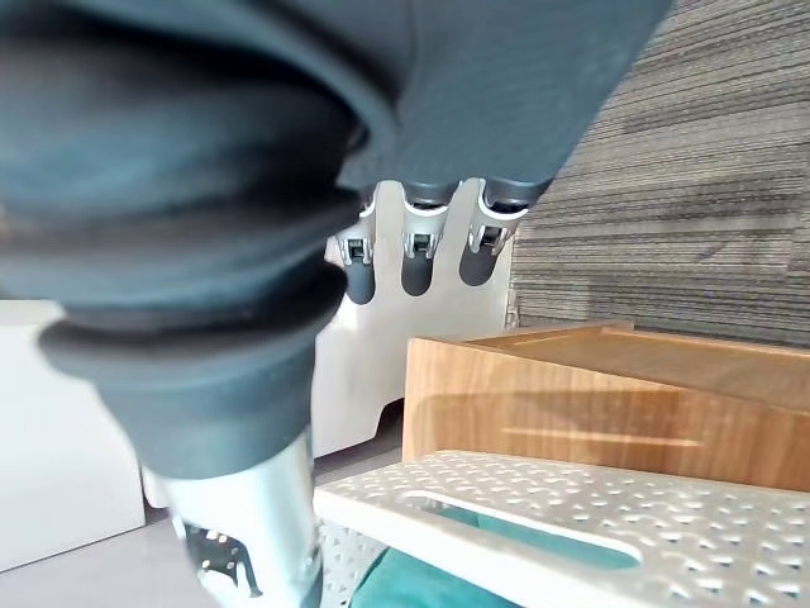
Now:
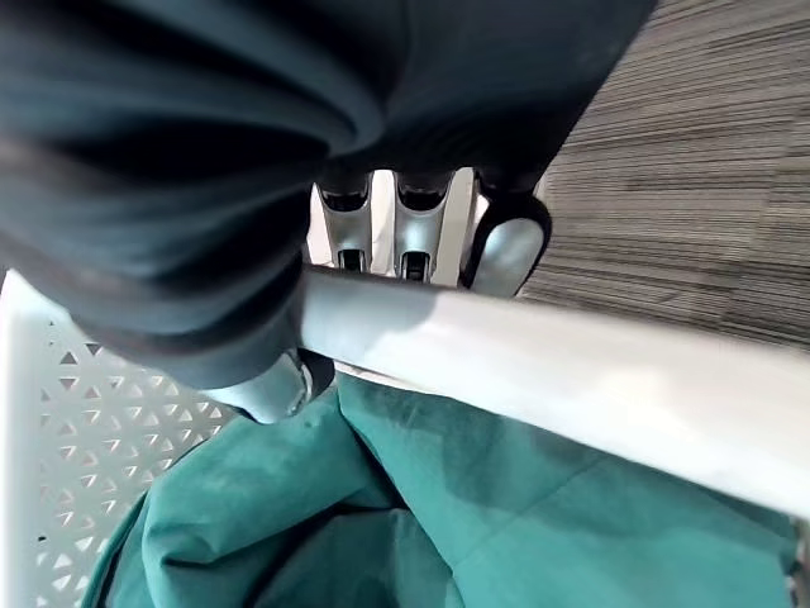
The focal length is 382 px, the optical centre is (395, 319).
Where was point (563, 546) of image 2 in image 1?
out of view
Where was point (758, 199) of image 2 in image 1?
[805, 114]
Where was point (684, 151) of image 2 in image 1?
[692, 73]
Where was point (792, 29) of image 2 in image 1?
out of view
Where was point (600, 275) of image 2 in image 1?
[609, 242]
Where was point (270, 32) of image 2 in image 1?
on the gripper
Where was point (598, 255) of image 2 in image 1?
[601, 218]
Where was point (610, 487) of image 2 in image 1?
out of view
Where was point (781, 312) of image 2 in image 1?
out of view
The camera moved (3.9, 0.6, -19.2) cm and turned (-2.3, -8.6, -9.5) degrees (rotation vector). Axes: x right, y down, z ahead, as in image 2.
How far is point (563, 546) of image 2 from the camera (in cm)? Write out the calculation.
Match in image 1: out of view, so can't triangulate
Estimated depth ≈ 11.9 cm
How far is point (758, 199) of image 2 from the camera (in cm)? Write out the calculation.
Match in image 1: (805, 114)
Lens distortion: too large to triangulate
Estimated depth ≈ 51.3 cm
